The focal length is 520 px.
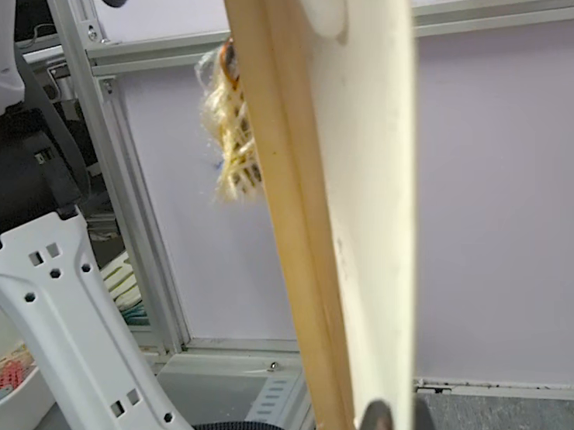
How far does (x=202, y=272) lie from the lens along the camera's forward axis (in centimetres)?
74.8

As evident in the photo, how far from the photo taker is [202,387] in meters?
0.716

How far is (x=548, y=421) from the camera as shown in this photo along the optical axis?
516 millimetres

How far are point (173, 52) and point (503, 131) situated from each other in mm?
372

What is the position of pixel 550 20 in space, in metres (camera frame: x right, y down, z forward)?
(0.236, -0.162, 0.417)

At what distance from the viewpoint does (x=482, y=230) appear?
0.543 metres

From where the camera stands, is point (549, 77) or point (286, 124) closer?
point (286, 124)

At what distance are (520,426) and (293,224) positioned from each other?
0.482m

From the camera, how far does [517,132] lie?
48.6 cm

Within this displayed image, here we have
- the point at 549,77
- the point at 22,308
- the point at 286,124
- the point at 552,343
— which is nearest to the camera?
the point at 286,124

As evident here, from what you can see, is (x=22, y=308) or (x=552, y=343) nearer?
(x=22, y=308)

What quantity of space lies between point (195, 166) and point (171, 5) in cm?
18.3

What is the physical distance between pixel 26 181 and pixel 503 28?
404mm

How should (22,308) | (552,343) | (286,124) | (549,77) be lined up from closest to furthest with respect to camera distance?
(286,124) < (22,308) < (549,77) < (552,343)

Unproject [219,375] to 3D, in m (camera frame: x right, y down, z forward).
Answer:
(-0.076, 0.184, 0.724)

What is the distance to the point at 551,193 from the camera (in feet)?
1.628

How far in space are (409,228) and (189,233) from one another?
0.671 meters

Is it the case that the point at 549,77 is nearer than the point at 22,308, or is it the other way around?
the point at 22,308

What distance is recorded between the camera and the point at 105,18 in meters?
0.645

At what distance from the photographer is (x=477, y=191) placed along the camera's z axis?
0.528m

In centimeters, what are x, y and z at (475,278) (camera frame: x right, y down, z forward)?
(21.3, 6.6, 57.0)

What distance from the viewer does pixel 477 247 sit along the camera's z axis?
1.817 feet

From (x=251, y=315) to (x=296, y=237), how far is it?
0.605 metres
